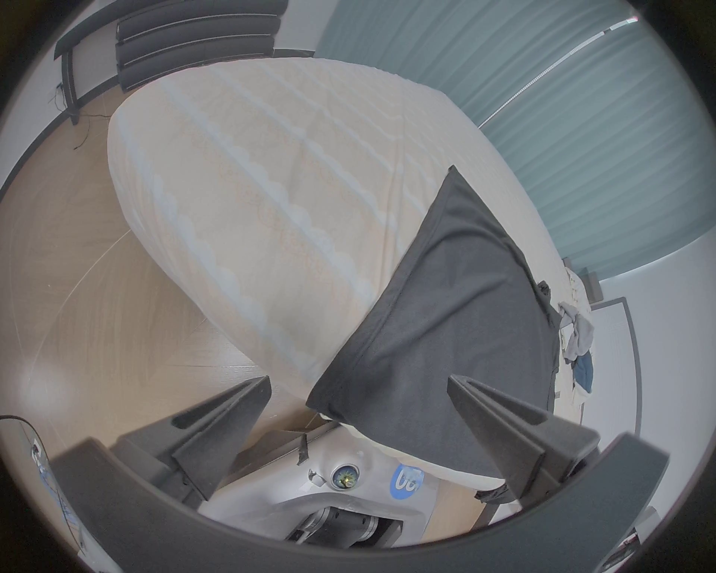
Query: Where along the depth axis is the point at [411, 146], counting from the camera?
(A) 27.7 cm
(B) 54.8 cm
Result: (A)
Query: Work out how far the point at [510, 342] is from the camera's viewpoint.
(A) 2.5 cm
(B) 5.3 cm
(C) 11.5 cm
(D) 24.8 cm
Result: (D)
Query: distance from camera to the point at [405, 358]?
(A) 15.3 cm
(B) 4.8 cm
(C) 8.6 cm
Result: (A)
Query: Is the point at [505, 254] nearer to the camera than the point at [386, 274], or the other way round?
(A) the point at [505, 254]
(B) the point at [386, 274]
Result: (B)
Query: Estimate the distance between the camera and the point at [314, 231].
(A) 7.1 cm
(B) 15.2 cm
Result: (B)
Query: Tell me the distance from the viewpoint to the point at [418, 135].
(A) 31.0 cm
(B) 65.8 cm
(C) 296.2 cm
(D) 139.6 cm
Result: (A)
Query: Between the point at [386, 274] and the point at [411, 146], how far is it?
(A) 25.7 cm
(B) 50.6 cm
(C) 13.0 cm
Result: (A)
